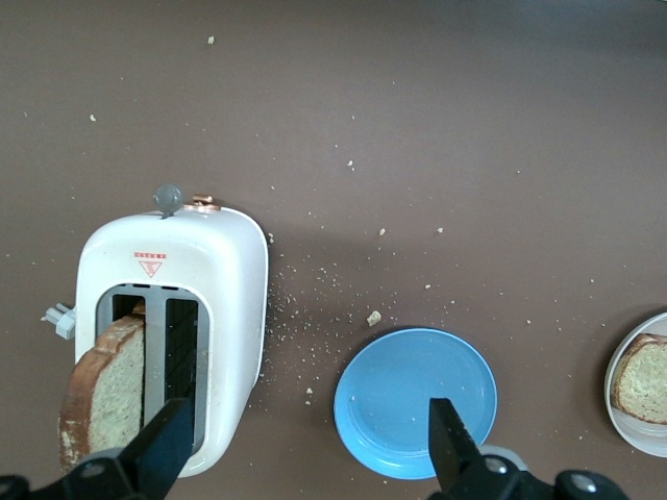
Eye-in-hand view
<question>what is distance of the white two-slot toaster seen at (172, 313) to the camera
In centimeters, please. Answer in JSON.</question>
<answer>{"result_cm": 33.7}</answer>
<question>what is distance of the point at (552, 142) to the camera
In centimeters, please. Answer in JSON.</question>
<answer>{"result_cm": 46.4}</answer>
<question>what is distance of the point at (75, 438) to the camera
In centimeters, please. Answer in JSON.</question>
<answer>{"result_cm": 25.2}</answer>
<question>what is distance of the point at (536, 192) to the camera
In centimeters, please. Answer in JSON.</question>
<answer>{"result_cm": 47.3}</answer>
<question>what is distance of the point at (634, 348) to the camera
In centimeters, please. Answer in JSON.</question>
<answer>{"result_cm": 48.6}</answer>
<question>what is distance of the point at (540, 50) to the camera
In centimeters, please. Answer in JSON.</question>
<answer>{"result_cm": 44.7}</answer>
